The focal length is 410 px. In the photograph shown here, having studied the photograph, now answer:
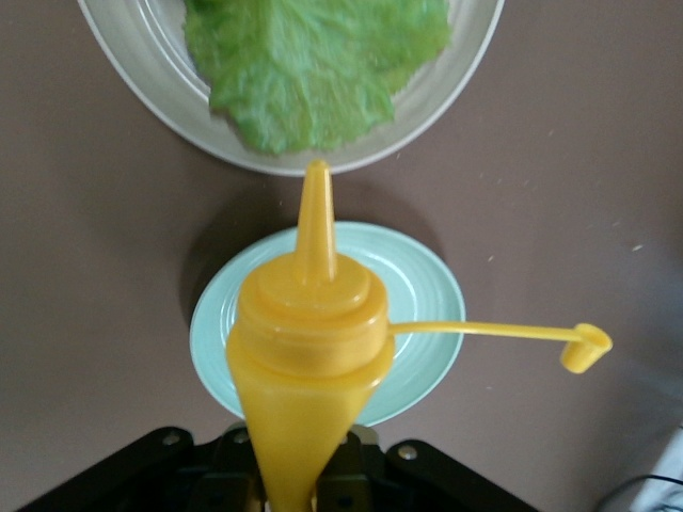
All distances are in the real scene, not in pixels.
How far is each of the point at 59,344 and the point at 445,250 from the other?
292mm

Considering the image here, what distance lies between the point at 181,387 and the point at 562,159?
0.338 metres

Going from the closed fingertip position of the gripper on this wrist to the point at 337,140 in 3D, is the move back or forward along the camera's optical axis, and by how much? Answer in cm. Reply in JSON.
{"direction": "forward", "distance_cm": 6.6}

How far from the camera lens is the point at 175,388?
0.337 metres

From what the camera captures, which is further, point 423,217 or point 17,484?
point 17,484

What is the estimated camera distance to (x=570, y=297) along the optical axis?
1.140ft

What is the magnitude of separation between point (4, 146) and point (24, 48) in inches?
2.21

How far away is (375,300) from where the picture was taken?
105mm

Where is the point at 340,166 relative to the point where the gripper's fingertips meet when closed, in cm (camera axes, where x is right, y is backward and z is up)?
(0.9, -7.3, 11.2)

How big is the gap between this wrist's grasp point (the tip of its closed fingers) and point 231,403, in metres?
0.180

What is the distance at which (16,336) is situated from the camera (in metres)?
0.292

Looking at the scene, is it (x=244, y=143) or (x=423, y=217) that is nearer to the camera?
(x=244, y=143)

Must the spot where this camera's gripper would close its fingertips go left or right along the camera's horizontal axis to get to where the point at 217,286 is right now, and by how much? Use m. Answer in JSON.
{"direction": "left", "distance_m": 0.071}

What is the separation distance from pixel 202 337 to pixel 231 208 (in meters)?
0.094

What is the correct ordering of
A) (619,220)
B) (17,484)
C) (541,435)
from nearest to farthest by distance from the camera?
(619,220) → (17,484) → (541,435)

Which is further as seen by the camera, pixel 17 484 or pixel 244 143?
pixel 17 484

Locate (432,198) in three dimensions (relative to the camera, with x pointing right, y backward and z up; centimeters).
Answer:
(6.1, -28.3, 4.0)

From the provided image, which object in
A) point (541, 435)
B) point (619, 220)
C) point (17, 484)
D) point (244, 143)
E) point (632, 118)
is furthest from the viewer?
point (541, 435)

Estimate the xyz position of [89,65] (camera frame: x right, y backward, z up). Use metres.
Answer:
(-0.135, -0.217, 0.102)

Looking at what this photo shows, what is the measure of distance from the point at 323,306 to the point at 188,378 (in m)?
0.277

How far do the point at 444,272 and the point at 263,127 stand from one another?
153mm

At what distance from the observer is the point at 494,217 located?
0.298 meters

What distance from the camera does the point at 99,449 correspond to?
360 millimetres

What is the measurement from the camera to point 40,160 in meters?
0.236

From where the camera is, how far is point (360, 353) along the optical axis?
0.331ft

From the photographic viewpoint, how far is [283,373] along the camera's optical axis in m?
0.098

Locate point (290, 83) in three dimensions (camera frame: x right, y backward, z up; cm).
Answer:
(-2.6, -19.7, 8.4)
